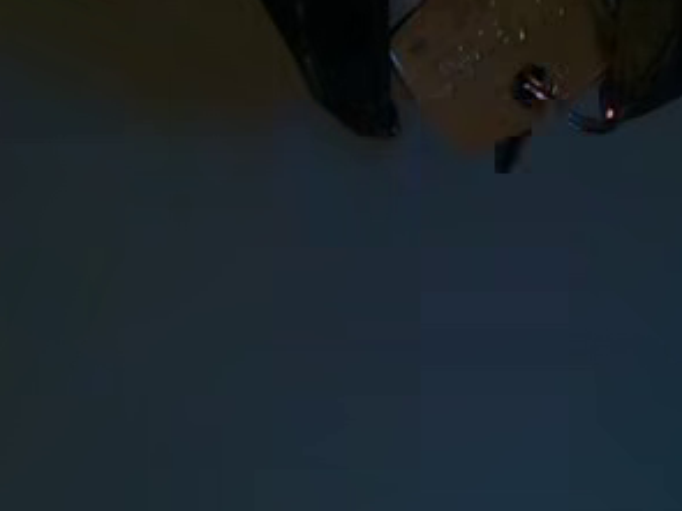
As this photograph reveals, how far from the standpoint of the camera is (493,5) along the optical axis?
99 millimetres

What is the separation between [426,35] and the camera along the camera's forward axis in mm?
102

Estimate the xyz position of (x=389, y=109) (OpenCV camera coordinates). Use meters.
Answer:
(0.005, -0.016, 0.098)

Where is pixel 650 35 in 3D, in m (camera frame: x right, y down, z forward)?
(0.032, -0.023, 0.092)

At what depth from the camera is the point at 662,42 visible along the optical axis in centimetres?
8.9

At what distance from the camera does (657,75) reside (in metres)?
0.093

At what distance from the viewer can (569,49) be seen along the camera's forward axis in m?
0.102

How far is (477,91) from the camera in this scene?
4.13 inches

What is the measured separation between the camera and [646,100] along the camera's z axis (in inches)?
3.82

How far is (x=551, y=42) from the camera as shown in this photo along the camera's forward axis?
102 mm

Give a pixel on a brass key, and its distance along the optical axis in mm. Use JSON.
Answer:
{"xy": [491, 40], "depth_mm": 101}
